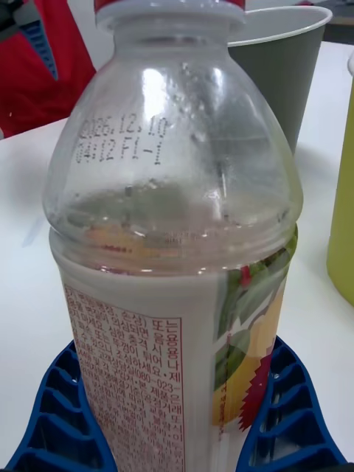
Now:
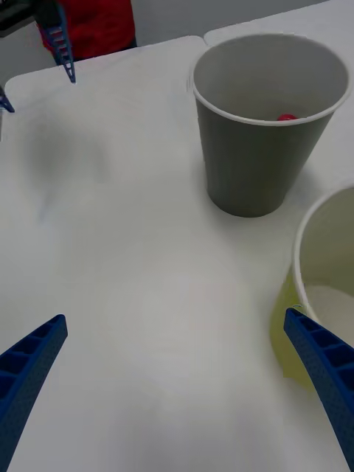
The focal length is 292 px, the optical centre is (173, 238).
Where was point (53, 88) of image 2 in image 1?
[30, 145]
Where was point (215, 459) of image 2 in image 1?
out of view
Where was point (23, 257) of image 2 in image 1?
[11, 285]
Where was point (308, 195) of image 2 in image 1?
[312, 165]
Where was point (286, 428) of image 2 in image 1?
out of view
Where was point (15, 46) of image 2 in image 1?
out of view
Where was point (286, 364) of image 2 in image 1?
out of view
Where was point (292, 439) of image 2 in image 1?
out of view
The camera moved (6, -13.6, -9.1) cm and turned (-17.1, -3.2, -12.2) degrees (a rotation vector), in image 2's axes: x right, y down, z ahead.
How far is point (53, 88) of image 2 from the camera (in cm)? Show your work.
Same point in image 1: (30, 145)
Lens distortion: small
With the camera's turn undone = (30, 145) rotated by (17.1, 3.2, 12.2) degrees = (63, 7)
Disparity in y = 7 − 88 = -81 px
Pixels from centre = 7 − 238 = -231 px
Depth = (focal length × move down − pixels from centre × move ahead) ÷ disparity = (292 × (-13.6) − (-231) × (-9.1)) ÷ (-81) = (-3971.2 − 2102.1) ÷ (-81) = -6073.3 ÷ (-81) = 75.0 cm
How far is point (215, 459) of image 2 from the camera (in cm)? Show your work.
Same point in image 1: out of view, so can't triangulate
Depth ≈ 35.3 cm
